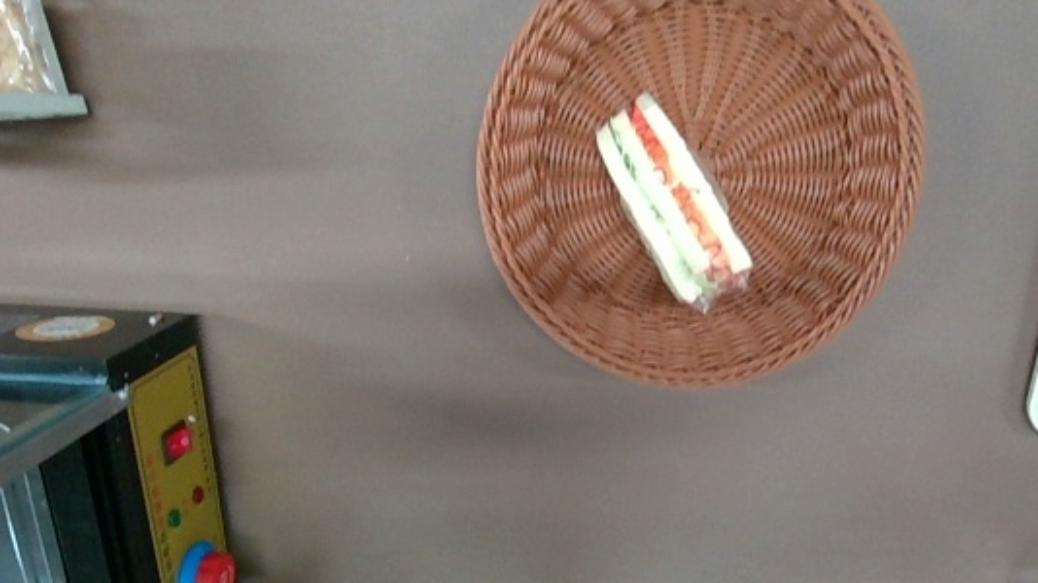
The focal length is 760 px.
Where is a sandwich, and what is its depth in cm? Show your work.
Location: (673, 201)
Opposite edges: (635, 223), (710, 182)
Span in the image = √((710 - 635)² + (223 - 182)²) = 85 px
Physical span ≈ 5.2 cm
Depth = focal length × physical span / span in the image = 760 × 5.2 / 85 = 46.5 cm
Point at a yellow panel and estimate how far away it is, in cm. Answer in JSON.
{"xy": [170, 517], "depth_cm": 56.4}
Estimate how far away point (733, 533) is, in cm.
65.7
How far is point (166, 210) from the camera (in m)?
0.567
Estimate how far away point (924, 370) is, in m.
0.599
